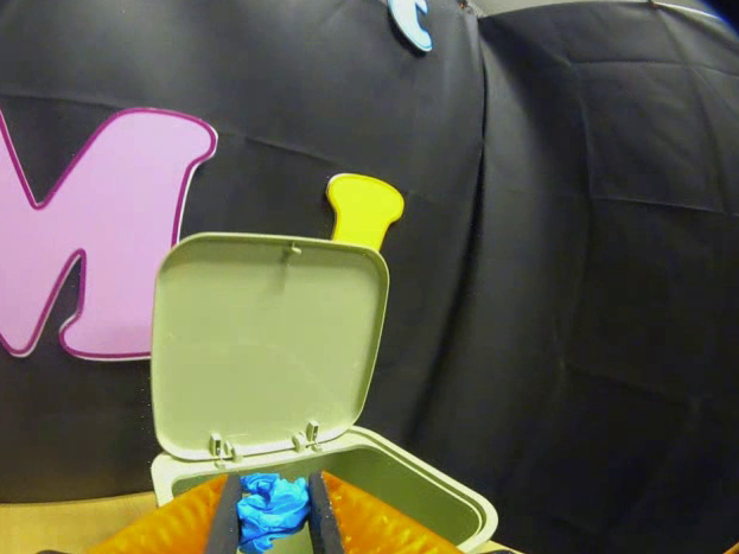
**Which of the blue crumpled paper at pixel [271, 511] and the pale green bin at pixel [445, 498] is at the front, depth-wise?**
Going with the blue crumpled paper.

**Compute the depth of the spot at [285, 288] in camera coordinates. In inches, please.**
I'd estimate 11.1 in.

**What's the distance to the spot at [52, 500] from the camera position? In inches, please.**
Its depth is about 10.7 in.

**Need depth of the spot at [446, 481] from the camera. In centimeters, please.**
25.9 cm, roughly.

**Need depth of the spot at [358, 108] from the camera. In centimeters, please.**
The spot at [358, 108] sits about 53.3 cm away.

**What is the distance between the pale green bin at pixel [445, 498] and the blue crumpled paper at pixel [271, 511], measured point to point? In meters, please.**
roughly 0.202 m

